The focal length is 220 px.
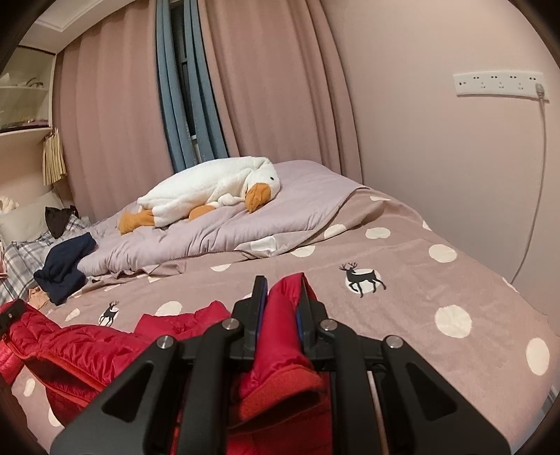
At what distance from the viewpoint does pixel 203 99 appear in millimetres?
1052

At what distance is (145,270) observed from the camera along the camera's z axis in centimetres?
48.3

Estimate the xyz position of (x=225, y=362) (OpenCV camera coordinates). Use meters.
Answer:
(-0.019, 0.045, 0.061)

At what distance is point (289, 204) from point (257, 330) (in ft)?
1.950

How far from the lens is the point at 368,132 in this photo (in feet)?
3.708

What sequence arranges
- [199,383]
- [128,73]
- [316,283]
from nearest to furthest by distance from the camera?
[199,383] < [316,283] < [128,73]

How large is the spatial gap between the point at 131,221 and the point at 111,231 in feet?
1.110

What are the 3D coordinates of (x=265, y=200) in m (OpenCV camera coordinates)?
(-0.049, -0.096, 0.717)

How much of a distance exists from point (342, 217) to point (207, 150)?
96.3 centimetres

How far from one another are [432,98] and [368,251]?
0.715 m

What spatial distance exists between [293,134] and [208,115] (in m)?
0.517

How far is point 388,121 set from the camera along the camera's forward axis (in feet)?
3.005

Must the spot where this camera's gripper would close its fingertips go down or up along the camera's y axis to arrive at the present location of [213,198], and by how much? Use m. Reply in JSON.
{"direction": "up", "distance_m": 0.137}

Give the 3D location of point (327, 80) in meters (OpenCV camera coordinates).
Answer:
(0.295, -0.941, 1.109)

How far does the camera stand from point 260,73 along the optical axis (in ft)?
3.397

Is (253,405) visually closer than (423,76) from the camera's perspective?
Yes

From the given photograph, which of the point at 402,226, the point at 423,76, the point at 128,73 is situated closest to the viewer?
the point at 402,226

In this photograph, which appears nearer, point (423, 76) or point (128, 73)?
point (423, 76)

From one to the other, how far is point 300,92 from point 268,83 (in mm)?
201

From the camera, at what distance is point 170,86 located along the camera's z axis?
0.982 m

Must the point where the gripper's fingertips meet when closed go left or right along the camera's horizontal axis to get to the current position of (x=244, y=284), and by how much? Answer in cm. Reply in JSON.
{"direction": "left", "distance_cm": 7.2}

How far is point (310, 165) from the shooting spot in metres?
1.077

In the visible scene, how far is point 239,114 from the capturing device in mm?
1112

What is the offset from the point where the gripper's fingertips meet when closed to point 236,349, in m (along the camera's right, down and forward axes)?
(-0.017, 0.009, -0.059)

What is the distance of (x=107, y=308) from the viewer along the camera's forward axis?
38.3 centimetres

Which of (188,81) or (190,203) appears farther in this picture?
(188,81)

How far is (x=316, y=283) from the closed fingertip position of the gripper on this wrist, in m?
0.260
